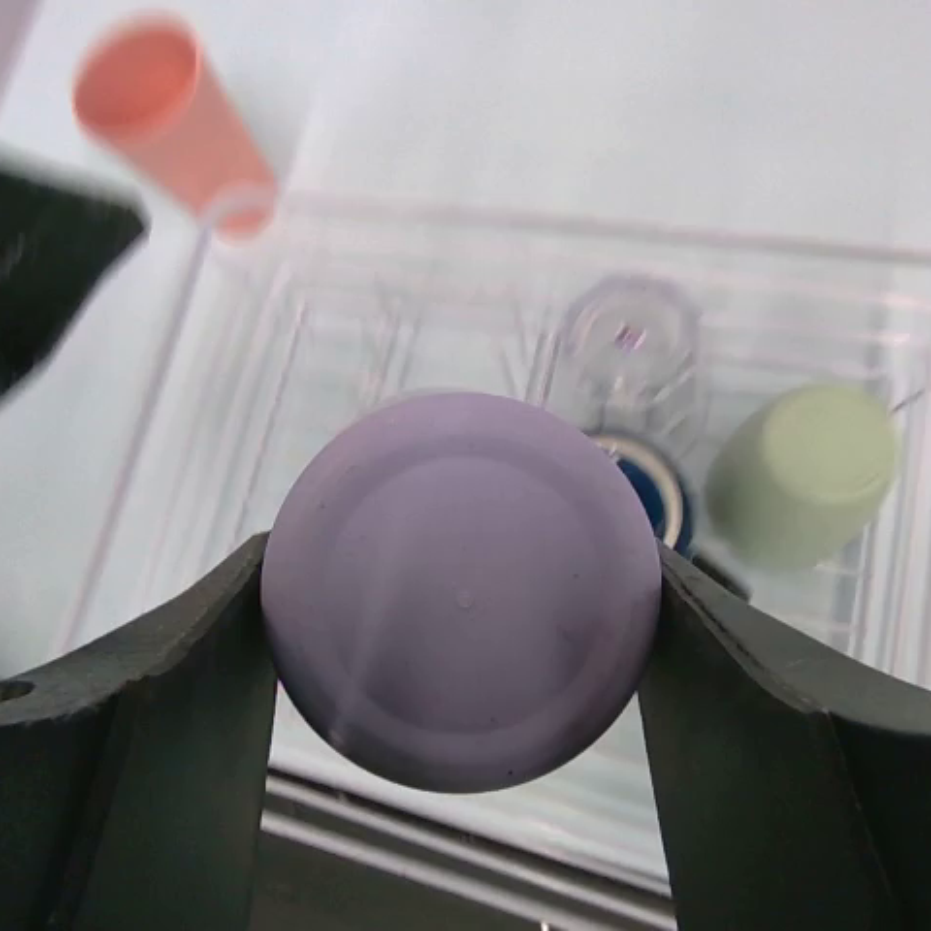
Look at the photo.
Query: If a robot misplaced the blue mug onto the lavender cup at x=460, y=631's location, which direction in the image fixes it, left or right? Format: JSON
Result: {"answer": "right"}
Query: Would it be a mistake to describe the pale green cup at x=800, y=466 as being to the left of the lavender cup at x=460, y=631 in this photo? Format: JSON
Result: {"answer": "yes"}
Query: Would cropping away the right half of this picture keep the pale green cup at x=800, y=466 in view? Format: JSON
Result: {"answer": "no"}
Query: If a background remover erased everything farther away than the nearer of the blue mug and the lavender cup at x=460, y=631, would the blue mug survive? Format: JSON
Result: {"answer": "no"}
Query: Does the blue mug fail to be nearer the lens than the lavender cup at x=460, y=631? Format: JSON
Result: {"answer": "yes"}
